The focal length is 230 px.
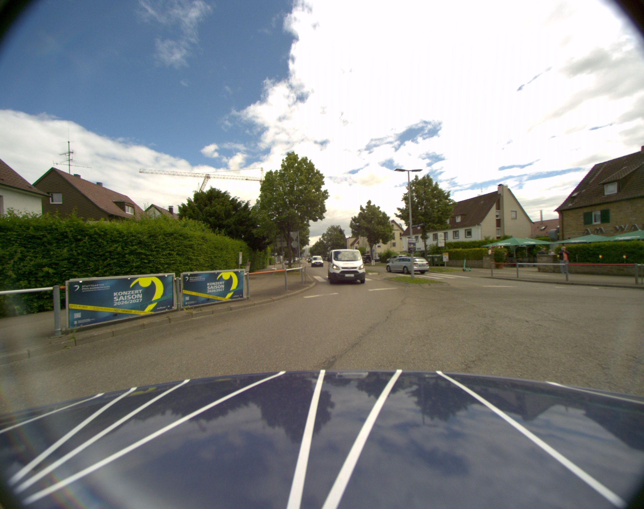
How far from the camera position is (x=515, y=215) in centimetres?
3618

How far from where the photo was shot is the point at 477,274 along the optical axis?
1748cm

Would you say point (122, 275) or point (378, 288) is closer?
point (122, 275)

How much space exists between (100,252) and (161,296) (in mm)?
3444

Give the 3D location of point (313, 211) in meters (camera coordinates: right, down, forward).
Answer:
(-0.79, -3.85, 19.17)

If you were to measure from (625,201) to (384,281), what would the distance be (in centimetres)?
2792

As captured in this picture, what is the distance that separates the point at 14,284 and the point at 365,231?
3544 cm

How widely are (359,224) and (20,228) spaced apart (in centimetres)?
3727

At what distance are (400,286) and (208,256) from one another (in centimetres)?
986

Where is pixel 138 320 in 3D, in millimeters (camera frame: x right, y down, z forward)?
(-4253, 1461, 5215)

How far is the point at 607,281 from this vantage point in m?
11.8

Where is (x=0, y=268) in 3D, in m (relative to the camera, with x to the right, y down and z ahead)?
(-7.90, 0.29, 5.54)

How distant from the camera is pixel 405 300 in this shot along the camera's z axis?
8.07 metres

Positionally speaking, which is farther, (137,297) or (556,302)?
(556,302)

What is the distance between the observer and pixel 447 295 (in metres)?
8.89

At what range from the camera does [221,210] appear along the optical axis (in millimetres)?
19460

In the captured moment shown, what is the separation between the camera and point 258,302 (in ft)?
25.3

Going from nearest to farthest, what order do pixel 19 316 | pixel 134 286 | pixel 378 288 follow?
pixel 134 286
pixel 19 316
pixel 378 288

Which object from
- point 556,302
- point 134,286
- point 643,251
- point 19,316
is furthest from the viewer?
point 643,251

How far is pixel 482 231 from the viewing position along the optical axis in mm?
34986

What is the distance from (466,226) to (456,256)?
14.8 metres

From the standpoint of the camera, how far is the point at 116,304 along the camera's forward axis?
4.88 meters
